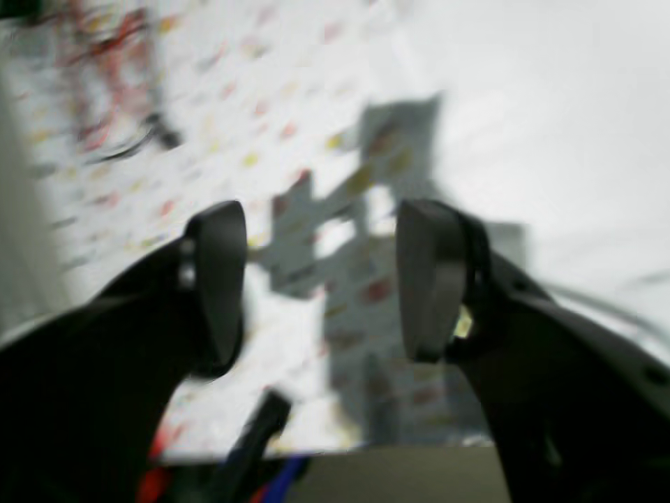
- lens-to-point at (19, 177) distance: 39 cm
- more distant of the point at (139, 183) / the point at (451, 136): The point at (139, 183)
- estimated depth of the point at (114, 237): 32 cm
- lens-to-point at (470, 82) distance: 17 cm
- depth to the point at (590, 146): 15 cm
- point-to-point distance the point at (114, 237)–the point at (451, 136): 28 cm
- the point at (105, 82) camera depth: 30 cm
